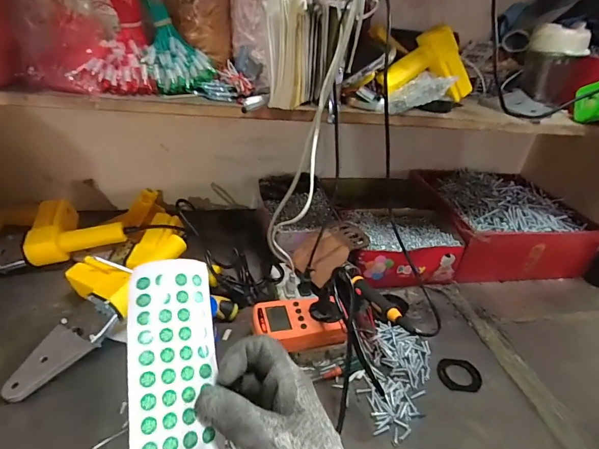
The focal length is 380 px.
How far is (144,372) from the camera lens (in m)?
0.237

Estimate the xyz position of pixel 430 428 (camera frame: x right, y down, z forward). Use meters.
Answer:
(0.158, 0.245, 0.453)

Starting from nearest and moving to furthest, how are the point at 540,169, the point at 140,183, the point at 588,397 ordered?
the point at 588,397 < the point at 140,183 < the point at 540,169

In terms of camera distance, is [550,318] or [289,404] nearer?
[289,404]

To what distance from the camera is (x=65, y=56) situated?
44.0 centimetres

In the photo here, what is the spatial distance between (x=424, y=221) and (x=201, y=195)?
46.3 centimetres

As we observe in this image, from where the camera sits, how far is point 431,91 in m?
0.503

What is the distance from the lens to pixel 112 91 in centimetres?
45.4

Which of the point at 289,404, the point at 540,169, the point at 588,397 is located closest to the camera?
the point at 289,404

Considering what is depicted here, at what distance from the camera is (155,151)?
73.0cm

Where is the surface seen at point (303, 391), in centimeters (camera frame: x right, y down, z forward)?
(0.3, 11.3, 25.5)

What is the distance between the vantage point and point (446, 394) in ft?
1.634

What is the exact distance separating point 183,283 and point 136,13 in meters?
0.352

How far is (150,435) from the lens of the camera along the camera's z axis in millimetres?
225

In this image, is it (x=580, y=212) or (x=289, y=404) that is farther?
(x=580, y=212)

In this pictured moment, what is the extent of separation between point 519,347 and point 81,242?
0.713 metres

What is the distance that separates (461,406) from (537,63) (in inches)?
21.73

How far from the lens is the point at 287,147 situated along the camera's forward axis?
773 mm

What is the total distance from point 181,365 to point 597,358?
642mm

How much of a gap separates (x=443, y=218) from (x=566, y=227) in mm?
232

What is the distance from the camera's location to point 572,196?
2.499ft

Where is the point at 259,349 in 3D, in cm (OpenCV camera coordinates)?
(-2.9, 9.1, 27.3)

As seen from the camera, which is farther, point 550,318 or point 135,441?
point 550,318
